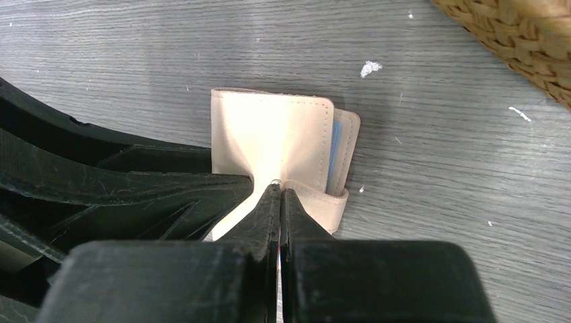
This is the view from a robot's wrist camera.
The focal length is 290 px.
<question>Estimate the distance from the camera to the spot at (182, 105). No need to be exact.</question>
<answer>The distance between the lens and the spot at (182, 105) is 20 centimeters.</answer>
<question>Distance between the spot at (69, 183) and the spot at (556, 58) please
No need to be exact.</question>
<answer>As the crow flies, the spot at (69, 183) to the spot at (556, 58) is 14 centimeters.</answer>
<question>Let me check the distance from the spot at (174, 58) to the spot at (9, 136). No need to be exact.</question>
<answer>The straight-line distance between the spot at (174, 58) and the spot at (9, 136) is 12 centimeters.</answer>
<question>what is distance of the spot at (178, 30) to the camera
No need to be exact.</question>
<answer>Measured from the camera, the spot at (178, 30) is 18 centimeters away.</answer>
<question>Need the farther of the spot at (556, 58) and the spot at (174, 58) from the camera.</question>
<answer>Between the spot at (174, 58) and the spot at (556, 58), the one that lies farther from the camera is the spot at (174, 58).</answer>
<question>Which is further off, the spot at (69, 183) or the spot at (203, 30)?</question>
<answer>Of the pair the spot at (69, 183) and the spot at (203, 30), the one farther out is the spot at (203, 30).</answer>
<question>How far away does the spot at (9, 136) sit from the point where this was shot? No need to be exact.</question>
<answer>The image puts the spot at (9, 136) at a depth of 8 centimeters.</answer>
